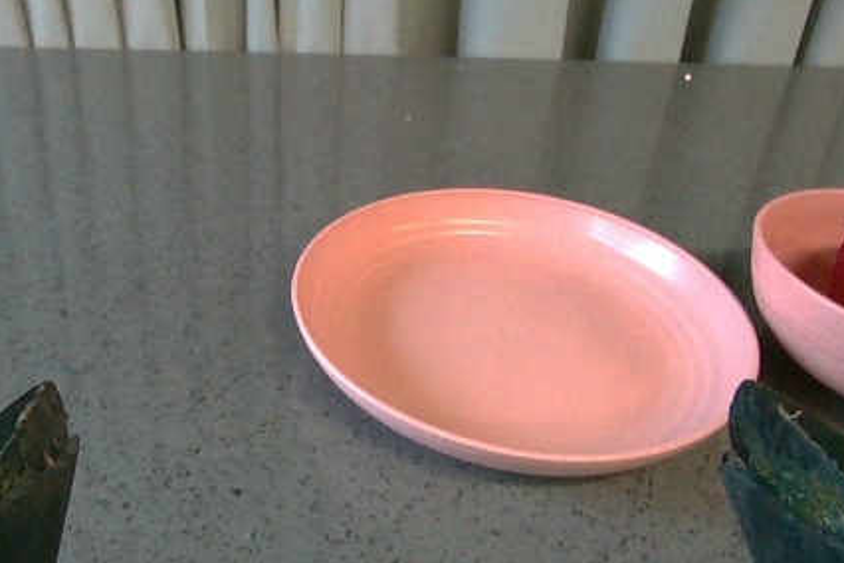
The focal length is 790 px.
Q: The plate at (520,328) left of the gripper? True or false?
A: false
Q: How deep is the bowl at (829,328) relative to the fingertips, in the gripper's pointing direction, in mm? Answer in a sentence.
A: The axial distance from the jaws to the bowl at (829,328) is 157 mm.
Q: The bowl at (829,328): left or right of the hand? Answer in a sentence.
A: Relative to the gripper, the bowl at (829,328) is on the right.
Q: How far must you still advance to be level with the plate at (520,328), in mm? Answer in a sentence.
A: Measured along the approach axis, the fingertips are short of the plate at (520,328) by 213 mm.
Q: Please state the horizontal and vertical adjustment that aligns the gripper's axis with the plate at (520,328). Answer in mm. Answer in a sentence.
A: The sideways and vertical offset from the gripper's axis to the plate at (520,328) is 86 mm right and 151 mm down.
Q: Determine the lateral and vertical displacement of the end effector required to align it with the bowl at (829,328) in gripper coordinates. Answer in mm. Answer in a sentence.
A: In the gripper's own frame, pointing the fingers straight at the bowl at (829,328) calls for a shift of 184 mm right and 109 mm down.
